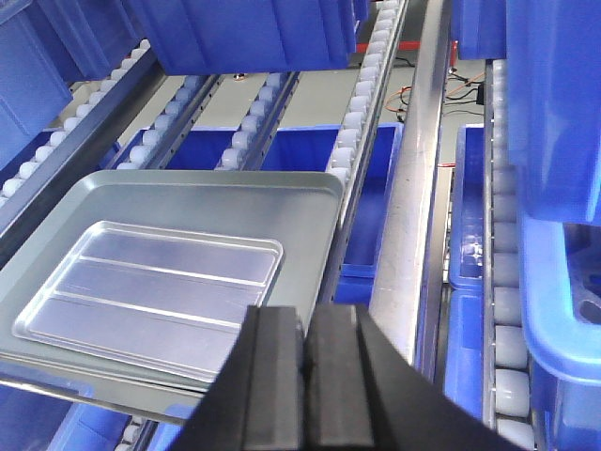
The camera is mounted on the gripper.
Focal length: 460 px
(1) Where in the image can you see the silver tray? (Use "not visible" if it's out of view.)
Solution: <151, 283>
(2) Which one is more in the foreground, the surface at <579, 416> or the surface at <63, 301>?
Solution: the surface at <579, 416>
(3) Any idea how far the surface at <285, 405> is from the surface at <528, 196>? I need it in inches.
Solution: about 7.8 in
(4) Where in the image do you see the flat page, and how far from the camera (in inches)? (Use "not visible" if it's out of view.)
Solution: not visible
